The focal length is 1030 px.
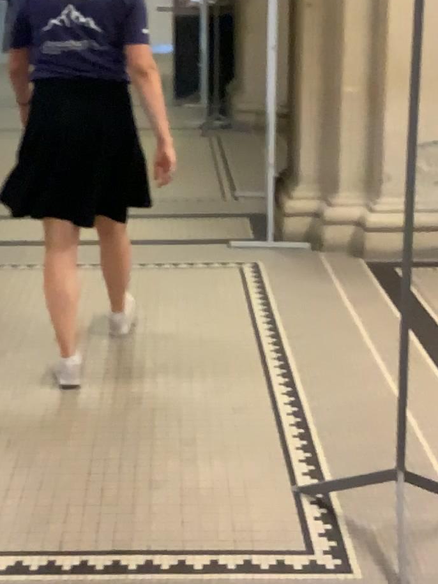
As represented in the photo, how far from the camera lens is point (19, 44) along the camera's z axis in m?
3.42

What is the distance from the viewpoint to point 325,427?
3.30 meters

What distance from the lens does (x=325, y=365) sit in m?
3.79

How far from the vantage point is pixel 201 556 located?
8.49ft

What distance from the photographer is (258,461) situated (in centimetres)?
308

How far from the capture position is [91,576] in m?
2.52

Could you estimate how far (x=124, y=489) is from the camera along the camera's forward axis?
2.90 meters

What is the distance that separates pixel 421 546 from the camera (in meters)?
2.59

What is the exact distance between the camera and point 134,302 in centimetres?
449
